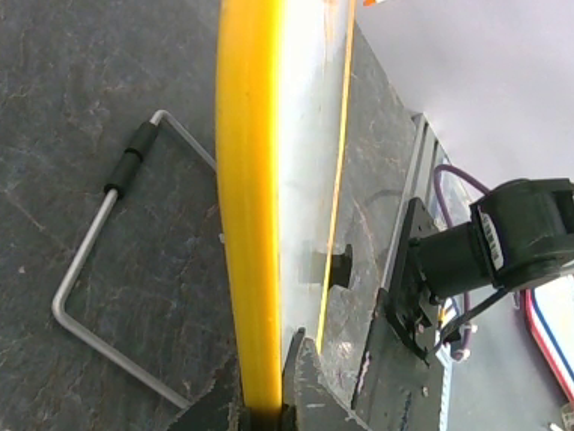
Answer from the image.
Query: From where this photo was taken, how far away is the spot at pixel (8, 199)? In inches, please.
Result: 9.5 in
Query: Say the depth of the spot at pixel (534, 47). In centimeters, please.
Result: 74.7 cm
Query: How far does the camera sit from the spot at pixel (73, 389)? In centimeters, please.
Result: 23.0 cm
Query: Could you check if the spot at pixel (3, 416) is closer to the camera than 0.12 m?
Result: no
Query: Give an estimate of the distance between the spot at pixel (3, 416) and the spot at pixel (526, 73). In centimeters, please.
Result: 73.4 cm
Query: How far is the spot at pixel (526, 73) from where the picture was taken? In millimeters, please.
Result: 765 mm
